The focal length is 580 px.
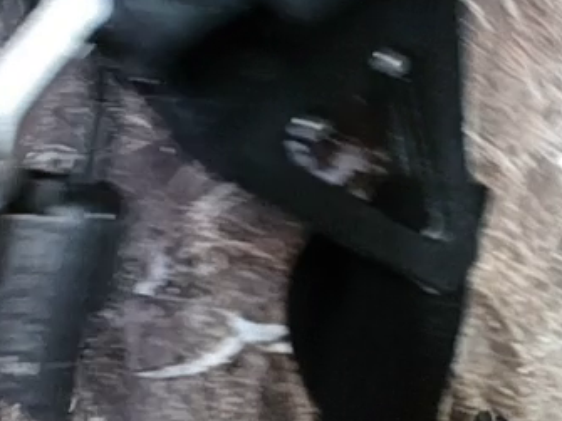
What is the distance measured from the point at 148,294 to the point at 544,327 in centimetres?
13.4

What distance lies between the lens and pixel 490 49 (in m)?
0.17

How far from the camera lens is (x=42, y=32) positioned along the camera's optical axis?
0.08 meters

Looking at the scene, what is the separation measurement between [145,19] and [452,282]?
10.2 centimetres

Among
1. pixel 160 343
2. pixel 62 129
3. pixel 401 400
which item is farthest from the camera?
pixel 62 129

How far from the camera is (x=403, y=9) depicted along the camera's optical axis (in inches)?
4.14

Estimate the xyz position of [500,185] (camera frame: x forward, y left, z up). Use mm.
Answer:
(156, -62, 6)

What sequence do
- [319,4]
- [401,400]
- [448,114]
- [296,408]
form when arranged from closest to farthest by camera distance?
[319,4] < [448,114] < [401,400] < [296,408]

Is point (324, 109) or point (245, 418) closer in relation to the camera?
point (324, 109)

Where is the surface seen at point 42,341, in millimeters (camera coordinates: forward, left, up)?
(105, 47, -26)

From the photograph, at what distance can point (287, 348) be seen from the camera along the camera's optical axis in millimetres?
175

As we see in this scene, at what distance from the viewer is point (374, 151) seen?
0.18 meters

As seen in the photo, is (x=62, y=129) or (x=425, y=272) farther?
(x=62, y=129)

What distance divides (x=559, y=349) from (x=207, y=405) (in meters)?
0.11

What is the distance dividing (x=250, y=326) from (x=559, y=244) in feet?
0.32

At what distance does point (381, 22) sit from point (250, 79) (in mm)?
28

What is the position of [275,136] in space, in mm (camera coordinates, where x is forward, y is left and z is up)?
(103, 1, 13)

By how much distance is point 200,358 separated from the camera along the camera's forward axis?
189 mm

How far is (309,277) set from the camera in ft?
0.55

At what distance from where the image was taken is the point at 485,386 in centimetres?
14.4

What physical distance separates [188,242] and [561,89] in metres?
0.13

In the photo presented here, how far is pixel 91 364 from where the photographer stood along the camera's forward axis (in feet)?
0.69

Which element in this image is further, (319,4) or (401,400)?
(401,400)
